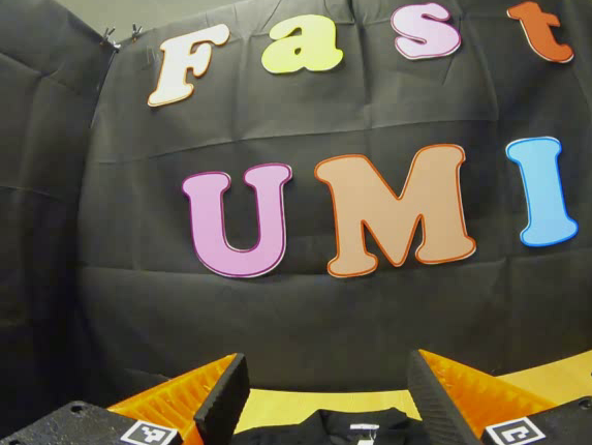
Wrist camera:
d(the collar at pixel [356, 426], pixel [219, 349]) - 40 centimeters
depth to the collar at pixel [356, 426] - 49 centimeters
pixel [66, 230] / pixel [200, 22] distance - 88 centimeters
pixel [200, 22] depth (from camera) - 89 centimeters
